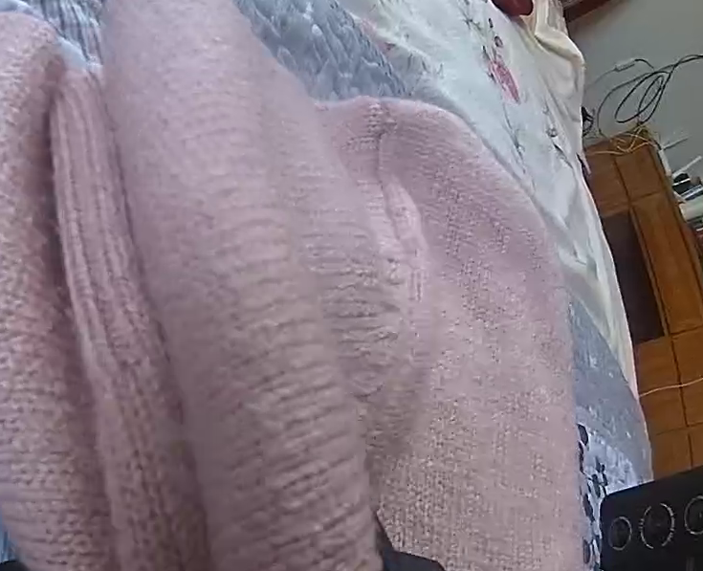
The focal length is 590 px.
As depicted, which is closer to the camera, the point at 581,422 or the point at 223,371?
the point at 223,371

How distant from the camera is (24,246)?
3.21 inches

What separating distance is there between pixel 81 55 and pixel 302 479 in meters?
0.146

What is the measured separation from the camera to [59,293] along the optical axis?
82mm

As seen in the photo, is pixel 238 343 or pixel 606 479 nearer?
pixel 238 343

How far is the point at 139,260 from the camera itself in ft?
0.275

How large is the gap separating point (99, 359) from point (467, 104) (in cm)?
54.1

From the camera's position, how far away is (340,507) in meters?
0.071

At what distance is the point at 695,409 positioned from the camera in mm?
1673

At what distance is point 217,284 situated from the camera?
7.7 centimetres

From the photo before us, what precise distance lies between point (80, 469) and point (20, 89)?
71mm

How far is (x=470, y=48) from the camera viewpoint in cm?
66.5

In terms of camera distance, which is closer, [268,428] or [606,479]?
[268,428]

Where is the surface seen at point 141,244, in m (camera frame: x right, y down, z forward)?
(-0.031, -0.006, 0.083)

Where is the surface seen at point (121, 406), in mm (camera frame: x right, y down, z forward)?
(-32, 17, 76)

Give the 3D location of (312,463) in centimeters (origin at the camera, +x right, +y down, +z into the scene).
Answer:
(-0.5, 2.2, 7.2)

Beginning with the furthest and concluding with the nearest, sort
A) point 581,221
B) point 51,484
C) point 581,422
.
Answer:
point 581,221 → point 581,422 → point 51,484

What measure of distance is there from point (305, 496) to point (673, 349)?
208.5cm

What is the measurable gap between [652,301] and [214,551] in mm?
2206

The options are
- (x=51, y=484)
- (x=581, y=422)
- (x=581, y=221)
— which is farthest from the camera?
(x=581, y=221)

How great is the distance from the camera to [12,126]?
0.089 metres

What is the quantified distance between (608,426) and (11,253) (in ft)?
2.119

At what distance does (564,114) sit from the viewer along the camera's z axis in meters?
1.287
